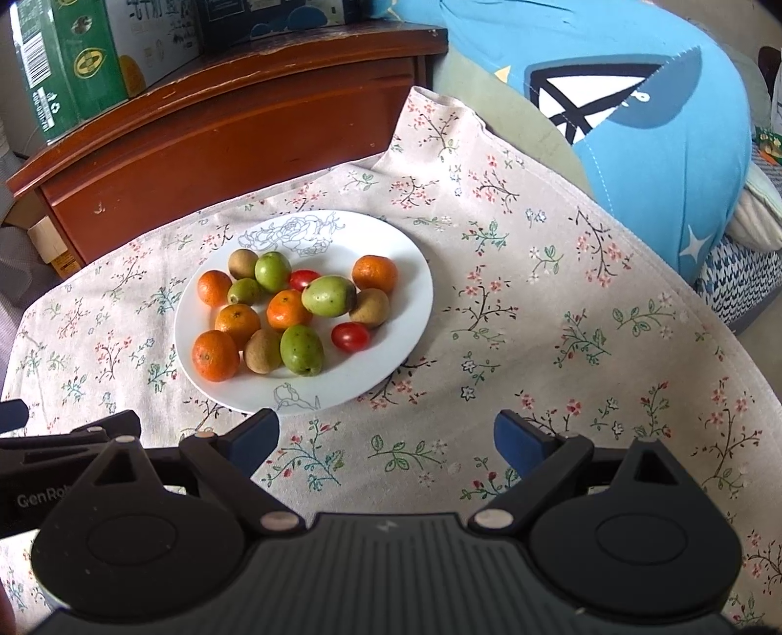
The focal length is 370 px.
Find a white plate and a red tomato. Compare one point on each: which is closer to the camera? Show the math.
White plate: pixel (324, 241), depth ≈ 31.9 cm
Red tomato: pixel (348, 336), depth ≈ 23.6 cm
Compare the depths: 23.6 < 31.9
Answer: red tomato
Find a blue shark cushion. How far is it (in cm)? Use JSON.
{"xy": [644, 95], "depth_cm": 12.9}
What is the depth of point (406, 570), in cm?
4.5
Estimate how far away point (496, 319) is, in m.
0.262
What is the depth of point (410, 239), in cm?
29.9
